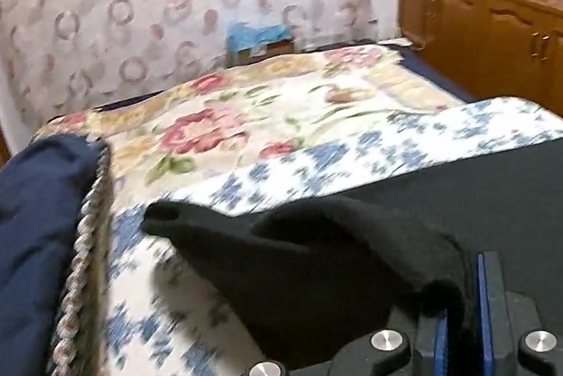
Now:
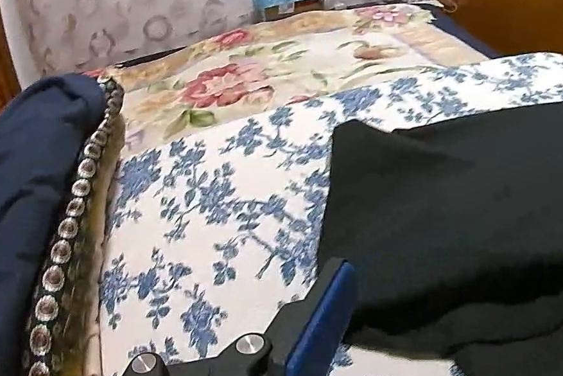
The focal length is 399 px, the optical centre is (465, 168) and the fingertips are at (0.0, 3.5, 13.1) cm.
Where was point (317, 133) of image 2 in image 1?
[292, 188]
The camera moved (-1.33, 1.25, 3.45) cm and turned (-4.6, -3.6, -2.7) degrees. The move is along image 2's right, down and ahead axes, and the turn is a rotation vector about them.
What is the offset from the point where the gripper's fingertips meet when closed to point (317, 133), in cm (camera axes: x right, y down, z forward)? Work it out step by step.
Same point in image 1: (292, 188)
Lens distortion: too large to triangulate
Depth ≈ 31.4 cm
Right of the camera ≈ -12.3 cm
Down from the camera ≈ -2.9 cm
Offset = (right, down, depth) - fingertips = (-12.3, -2.9, 31.4) - (0.0, 3.5, 13.1) = (-12.3, -6.4, 18.3) cm
Is that point where the fingertips would close? no
